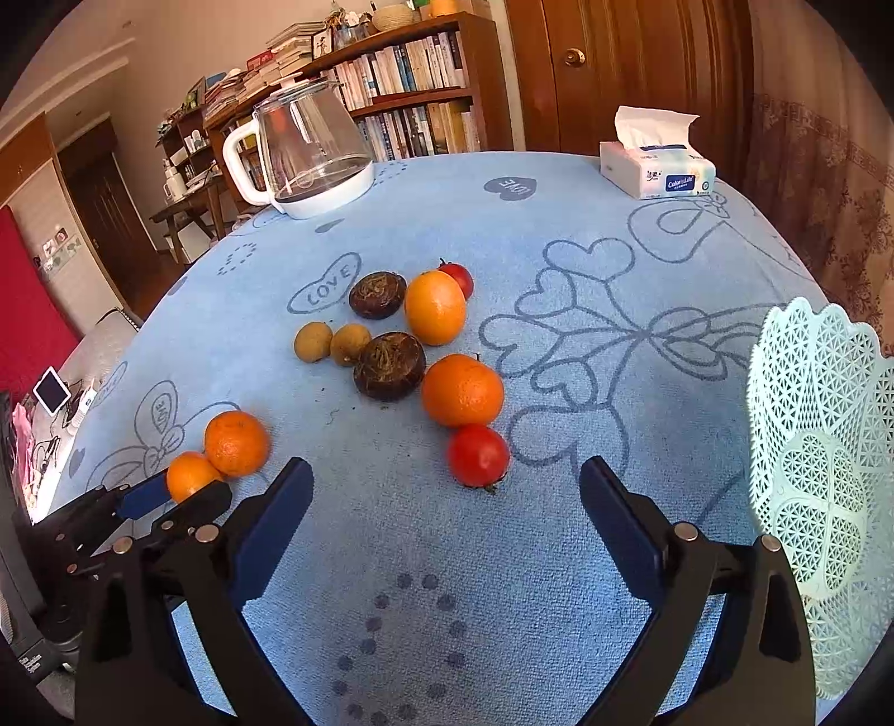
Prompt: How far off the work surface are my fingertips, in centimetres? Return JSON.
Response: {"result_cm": 3.1}

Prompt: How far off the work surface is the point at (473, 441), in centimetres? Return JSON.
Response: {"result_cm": 2.2}

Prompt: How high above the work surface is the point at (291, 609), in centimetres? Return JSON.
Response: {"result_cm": 0.0}

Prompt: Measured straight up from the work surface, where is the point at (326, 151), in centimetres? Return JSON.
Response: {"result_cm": 7.4}

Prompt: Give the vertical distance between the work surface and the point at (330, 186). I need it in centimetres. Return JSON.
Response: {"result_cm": 3.0}

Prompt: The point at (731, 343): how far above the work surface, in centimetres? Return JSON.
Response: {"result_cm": 0.0}

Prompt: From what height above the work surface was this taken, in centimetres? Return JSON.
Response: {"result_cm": 15.2}

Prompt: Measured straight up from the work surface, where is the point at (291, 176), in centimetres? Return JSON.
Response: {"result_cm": 5.9}

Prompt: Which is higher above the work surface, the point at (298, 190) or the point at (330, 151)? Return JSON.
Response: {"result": "point at (330, 151)"}

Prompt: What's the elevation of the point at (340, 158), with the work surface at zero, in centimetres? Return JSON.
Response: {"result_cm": 5.7}

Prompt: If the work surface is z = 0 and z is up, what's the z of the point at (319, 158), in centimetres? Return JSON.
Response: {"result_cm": 6.8}

